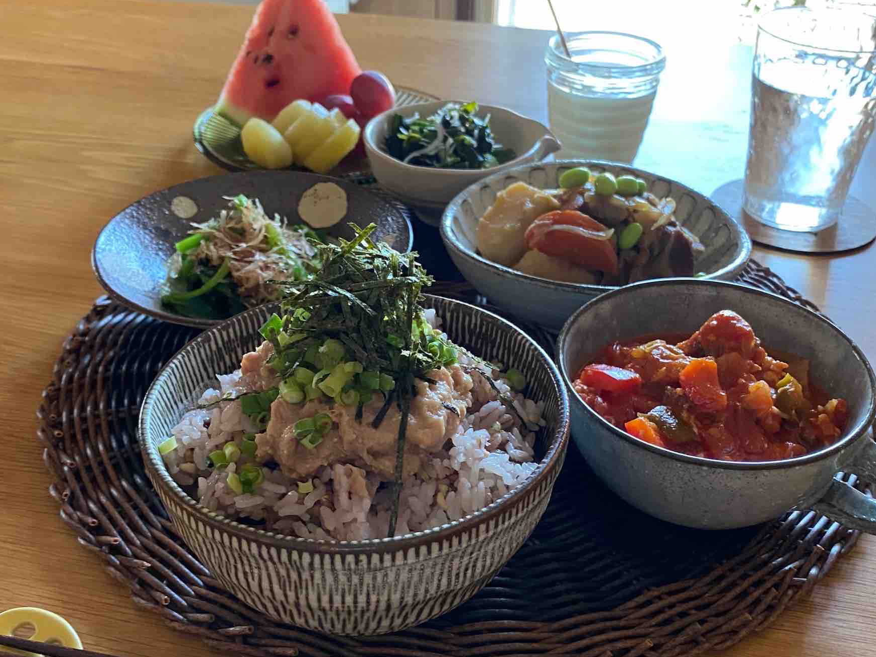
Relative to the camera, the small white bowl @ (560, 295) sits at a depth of 55.0 centimetres.
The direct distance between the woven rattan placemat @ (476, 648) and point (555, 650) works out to 2.6 centimetres.
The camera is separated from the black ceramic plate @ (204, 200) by 66.6 centimetres.
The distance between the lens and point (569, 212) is 58.2 centimetres.
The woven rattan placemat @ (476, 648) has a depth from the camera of 42.9 centimetres.
